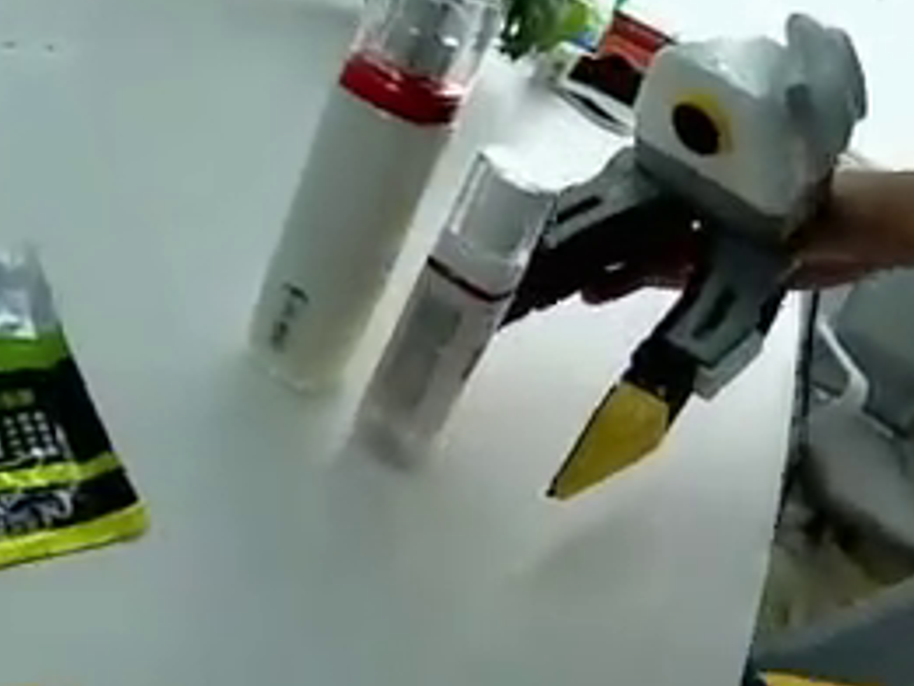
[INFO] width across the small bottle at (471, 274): 2.9 centimetres.
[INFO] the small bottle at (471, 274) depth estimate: 23.7 centimetres.
